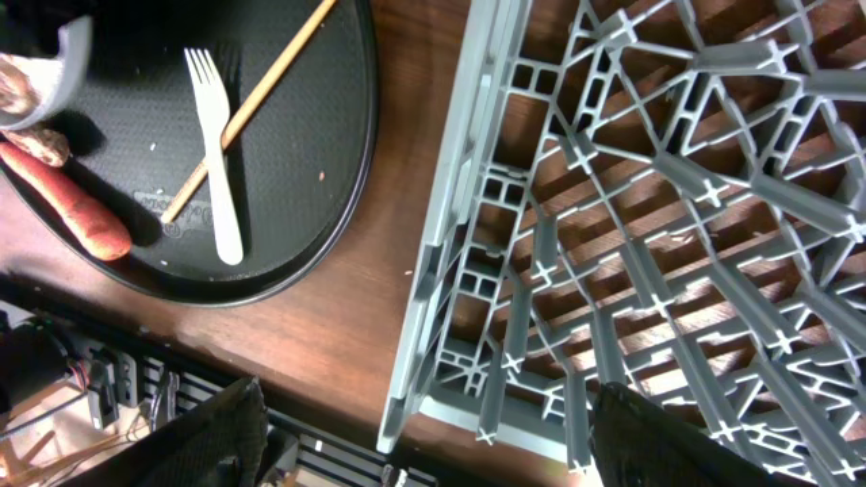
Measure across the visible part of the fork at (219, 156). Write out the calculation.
Real span ≈ 16.0 cm
Edge pixels: (202, 50), (237, 263)
Span in pixels = √((237 - 202)² + (263 - 50)²) = 216 px
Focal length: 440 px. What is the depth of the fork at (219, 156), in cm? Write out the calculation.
Distance = focal length · real span / span in pixels = 440 · 16.0 / 216 = 32.6 cm
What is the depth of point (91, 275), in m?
0.42
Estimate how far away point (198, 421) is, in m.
0.07
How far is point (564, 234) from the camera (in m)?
0.29
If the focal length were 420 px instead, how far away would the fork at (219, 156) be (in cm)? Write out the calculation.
Distance = focal length · real span / span in pixels = 420 · 16.0 / 216 = 31.1 cm
